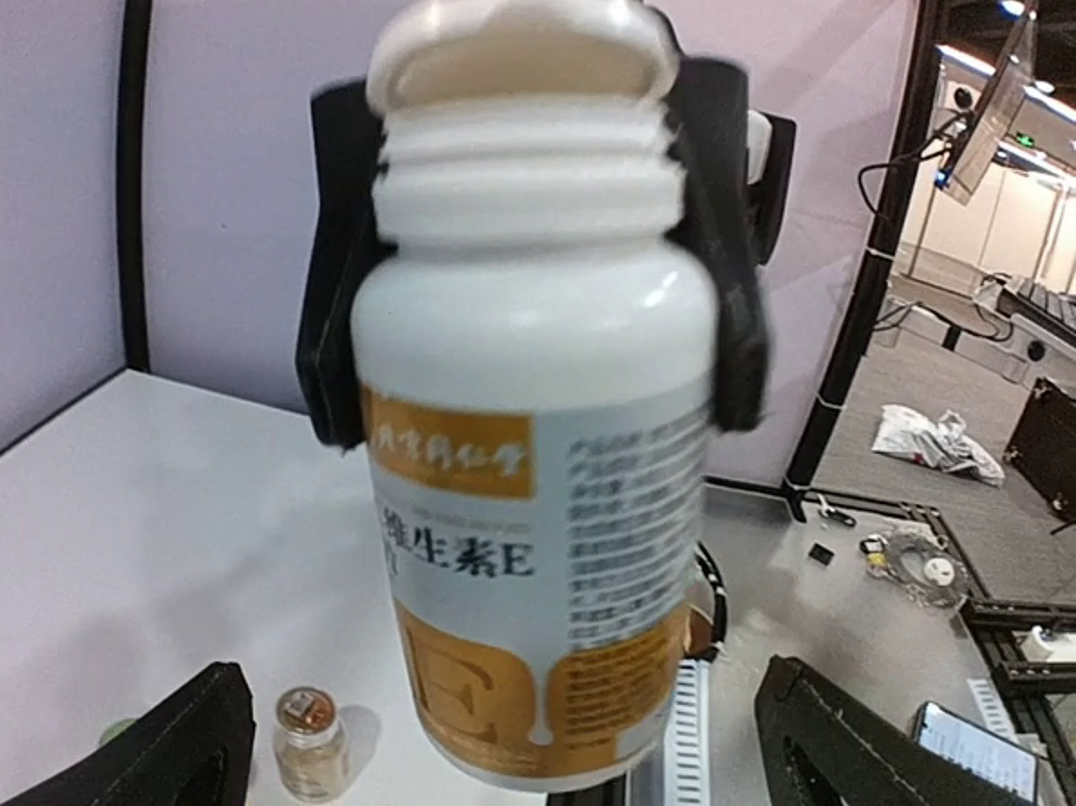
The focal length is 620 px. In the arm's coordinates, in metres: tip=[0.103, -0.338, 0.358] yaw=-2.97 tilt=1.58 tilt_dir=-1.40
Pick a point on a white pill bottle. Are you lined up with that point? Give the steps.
White pill bottle: pixel (536, 328)
Spot straight below the gripper: (503, 705)
Offset right in the image: about -0.005 m (measured parallel to the ground, though from here the point appears right of the landing spot)
Offset up in the image: about -0.002 m
Image right, in the arm's axes = (cos(yaw), sin(yaw)) = (cos(-2.97), sin(-2.97)) = (-0.985, -0.171)
Image up, in the arm's axes = (-sin(yaw), cos(yaw)) = (0.171, -0.985)
Move = offset right * image right + offset up * image up = -0.005 * (-0.985, -0.171) + (-0.002) * (0.171, -0.985) = (0.005, 0.003) m
Target = tip + move = (0.103, -0.338) + (0.005, 0.003) = (0.108, -0.335) m
Distance to move = sqrt(0.005^2 + 0.003^2) = 0.006 m
Lined up (within 0.02 m)? 0.006 < 0.02, so yes
